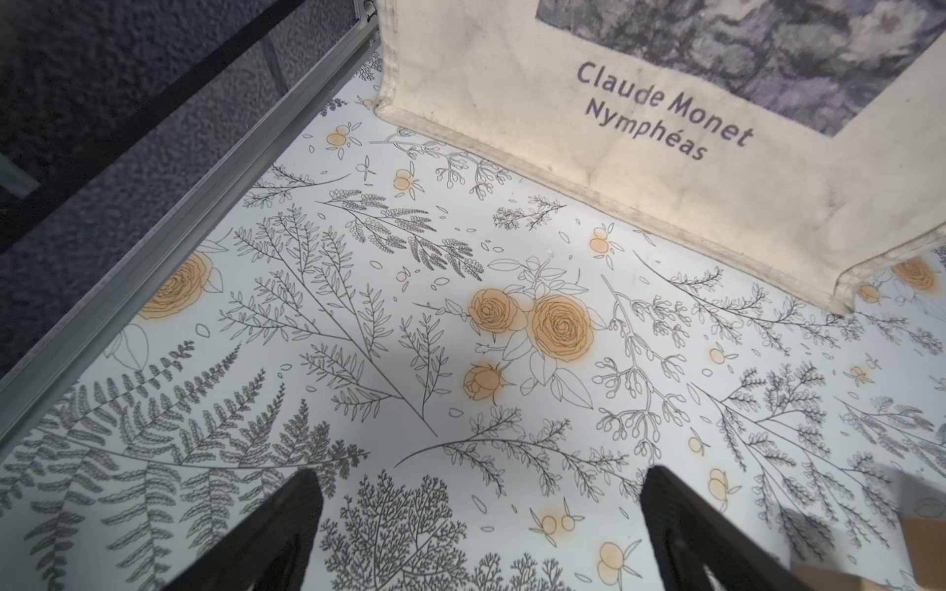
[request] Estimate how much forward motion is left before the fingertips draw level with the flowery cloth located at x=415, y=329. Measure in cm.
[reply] 9.4 centimetres
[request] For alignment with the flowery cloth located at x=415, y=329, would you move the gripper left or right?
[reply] Left
